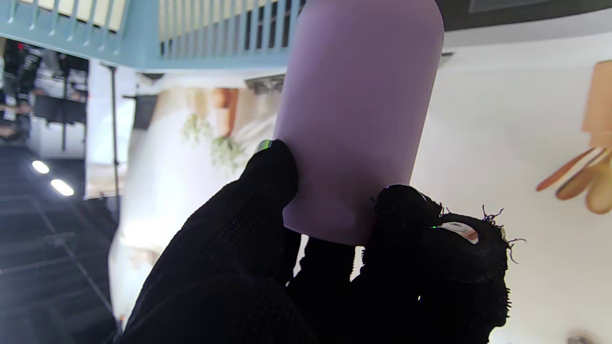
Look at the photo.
Q1. The point at (73, 99) — depth?
(A) 2.81 metres (B) 0.56 metres (C) 1.64 metres (D) 0.96 metres
A1. (A)

Q2. Kindly provide the distance between the point at (73, 99) and the cup at pixel (356, 110).
(A) 7.49 metres (B) 3.74 metres
A2. (B)

Q3. is the camera less than 0.05 metres away from the cup at pixel (356, 110)
(A) No (B) Yes
A3. (A)

Q4. Quick one: the point at (52, 215) or the point at (328, 213), which is farther out from the camera?
(A) the point at (328, 213) (B) the point at (52, 215)
A4. (B)

Q5. More than 1 metre between the camera and the point at (206, 106)?
(A) No (B) Yes
A5. (A)

Q6. What depth does the camera see the point at (149, 269) at?
(A) 1.72 metres (B) 0.98 metres
A6. (B)

